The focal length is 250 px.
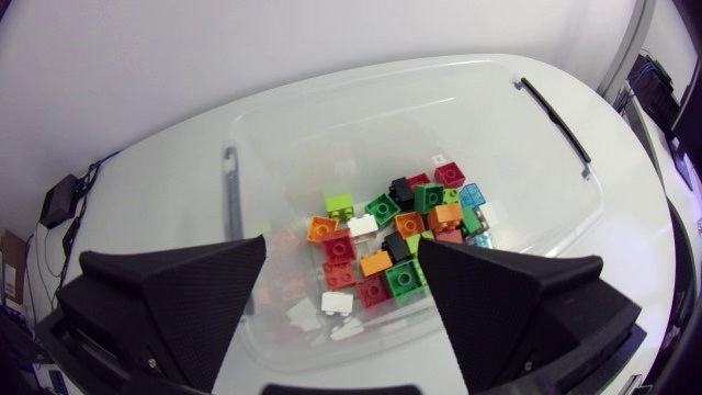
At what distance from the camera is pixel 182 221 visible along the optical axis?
340mm

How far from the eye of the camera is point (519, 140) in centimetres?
21.2

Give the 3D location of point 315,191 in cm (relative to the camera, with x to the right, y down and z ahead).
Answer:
(-2.8, 1.4, 27.7)

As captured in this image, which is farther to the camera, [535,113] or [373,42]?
[373,42]

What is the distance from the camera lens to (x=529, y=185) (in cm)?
21.5

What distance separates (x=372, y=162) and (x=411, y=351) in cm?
22.4

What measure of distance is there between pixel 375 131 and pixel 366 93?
0.144 feet

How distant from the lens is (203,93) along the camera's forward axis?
45.0cm

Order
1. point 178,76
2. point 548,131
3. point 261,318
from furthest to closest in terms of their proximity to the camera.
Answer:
point 178,76
point 548,131
point 261,318

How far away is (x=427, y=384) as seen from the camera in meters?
0.20

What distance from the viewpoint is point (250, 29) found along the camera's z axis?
369mm

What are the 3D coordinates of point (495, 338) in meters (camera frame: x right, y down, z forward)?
(0.044, 0.046, 0.050)

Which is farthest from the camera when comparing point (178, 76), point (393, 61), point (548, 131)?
point (393, 61)

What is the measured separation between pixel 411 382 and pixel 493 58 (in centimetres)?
68.9

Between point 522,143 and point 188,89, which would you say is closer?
point 522,143

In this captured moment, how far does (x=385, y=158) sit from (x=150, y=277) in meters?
0.25

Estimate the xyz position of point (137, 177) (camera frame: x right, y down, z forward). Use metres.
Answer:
(-0.435, -0.004, 0.403)

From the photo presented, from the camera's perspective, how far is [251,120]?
0.19 meters

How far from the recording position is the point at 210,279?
0.201 ft

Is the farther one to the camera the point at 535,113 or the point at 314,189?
the point at 314,189

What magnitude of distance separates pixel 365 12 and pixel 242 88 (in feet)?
0.97

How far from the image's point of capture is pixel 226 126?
44.0 centimetres

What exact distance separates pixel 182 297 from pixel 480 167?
13.07 inches
